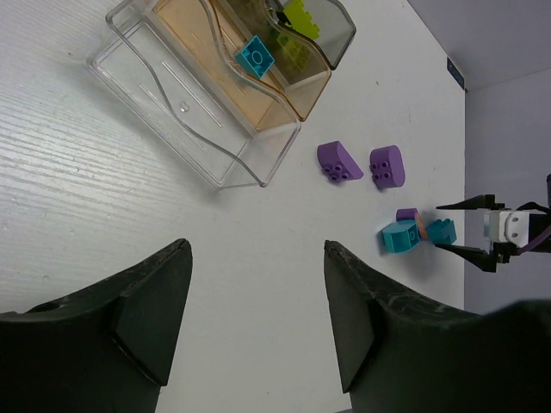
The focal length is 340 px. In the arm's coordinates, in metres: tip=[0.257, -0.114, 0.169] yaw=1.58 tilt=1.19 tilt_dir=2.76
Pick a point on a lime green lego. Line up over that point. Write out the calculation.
Lime green lego: pixel (299, 17)
Where the gripper would land: (122, 251)
Offset right in the image ~ 0.155 m
Offset up in the image ~ 0.259 m
Image right, in the arm's axes = (cos(yaw), sin(yaw)) = (cos(1.58), sin(1.58)) = (-0.009, 1.000)
Image up, in the arm's axes = (-sin(yaw), cos(yaw)) = (-1.000, -0.009)
Move = offset right * image right + offset up * image up = 0.155 * (-0.009, 1.000) + 0.259 * (-1.000, -0.009) = (-0.260, 0.153) m
Goal = tip + move = (0.257, -0.114) + (-0.260, 0.153) = (-0.003, 0.039) m
Length of the move = sqrt((-0.260)**2 + 0.153**2) = 0.302 m
Lined up already (within 0.02 m)? 0.302 >= 0.02, so no
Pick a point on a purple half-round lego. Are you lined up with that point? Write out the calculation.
Purple half-round lego: pixel (337, 163)
Where the gripper would land: (122, 251)
Offset right in the image ~ 0.237 m
Offset up in the image ~ 0.110 m
Image right, in the arm's axes = (cos(yaw), sin(yaw)) = (cos(1.58), sin(1.58)) = (-0.009, 1.000)
Image up, in the arm's axes = (-sin(yaw), cos(yaw)) = (-1.000, -0.009)
Move = offset right * image right + offset up * image up = 0.237 * (-0.009, 1.000) + 0.110 * (-1.000, -0.009) = (-0.112, 0.236) m
Goal = tip + move = (0.257, -0.114) + (-0.112, 0.236) = (0.145, 0.122) m
Length of the move = sqrt((-0.112)**2 + 0.236**2) = 0.261 m
Lined up (within 0.02 m)? 0.261 >= 0.02, so no
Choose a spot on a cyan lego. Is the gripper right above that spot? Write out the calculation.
Cyan lego: pixel (255, 59)
Where the gripper would land: (122, 251)
Offset right in the image ~ 0.109 m
Offset up in the image ~ 0.196 m
Image right, in the arm's axes = (cos(yaw), sin(yaw)) = (cos(1.58), sin(1.58)) = (-0.009, 1.000)
Image up, in the arm's axes = (-sin(yaw), cos(yaw)) = (-1.000, -0.009)
Move = offset right * image right + offset up * image up = 0.109 * (-0.009, 1.000) + 0.196 * (-1.000, -0.009) = (-0.197, 0.107) m
Goal = tip + move = (0.257, -0.114) + (-0.197, 0.107) = (0.060, -0.007) m
Length of the move = sqrt((-0.197)**2 + 0.107**2) = 0.224 m
Lined up (within 0.02 m)? 0.224 >= 0.02, so no
